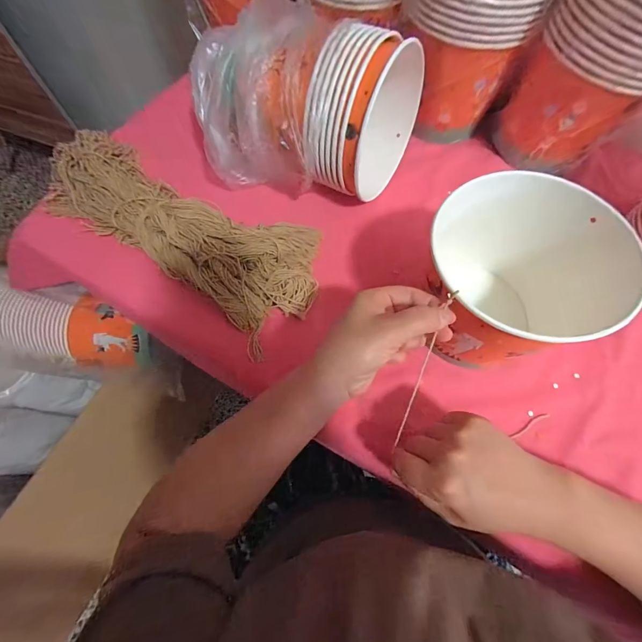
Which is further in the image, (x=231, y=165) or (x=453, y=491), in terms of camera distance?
(x=231, y=165)

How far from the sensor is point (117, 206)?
0.39m

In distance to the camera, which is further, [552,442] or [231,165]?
[231,165]

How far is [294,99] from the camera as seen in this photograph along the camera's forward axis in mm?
336

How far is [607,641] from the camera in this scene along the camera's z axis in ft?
0.71

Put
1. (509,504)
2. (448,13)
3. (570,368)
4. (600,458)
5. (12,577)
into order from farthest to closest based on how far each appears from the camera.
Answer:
1. (12,577)
2. (448,13)
3. (570,368)
4. (600,458)
5. (509,504)

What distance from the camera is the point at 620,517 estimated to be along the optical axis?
0.740ft

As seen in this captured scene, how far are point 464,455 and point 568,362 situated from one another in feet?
0.72

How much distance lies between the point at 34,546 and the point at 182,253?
2.357 feet

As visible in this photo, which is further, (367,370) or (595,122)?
(595,122)

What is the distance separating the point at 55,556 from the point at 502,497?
2.999 feet

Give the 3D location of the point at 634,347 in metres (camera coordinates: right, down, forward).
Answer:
(0.355, 0.030, 0.359)

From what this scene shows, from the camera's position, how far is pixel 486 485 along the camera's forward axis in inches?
8.57

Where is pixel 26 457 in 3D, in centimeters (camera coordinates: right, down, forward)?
(-70.0, 32.5, 75.2)

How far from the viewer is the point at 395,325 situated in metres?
0.22

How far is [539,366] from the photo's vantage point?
0.35m

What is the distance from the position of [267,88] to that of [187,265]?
215 millimetres

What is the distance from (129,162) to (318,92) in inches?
12.24

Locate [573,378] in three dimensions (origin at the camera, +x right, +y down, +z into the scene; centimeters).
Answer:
(27.5, 6.3, 34.5)

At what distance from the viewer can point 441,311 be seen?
0.785 feet

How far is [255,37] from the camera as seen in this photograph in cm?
34.0

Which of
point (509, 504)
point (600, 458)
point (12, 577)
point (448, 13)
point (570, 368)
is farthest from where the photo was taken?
point (12, 577)

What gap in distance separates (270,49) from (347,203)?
184 mm
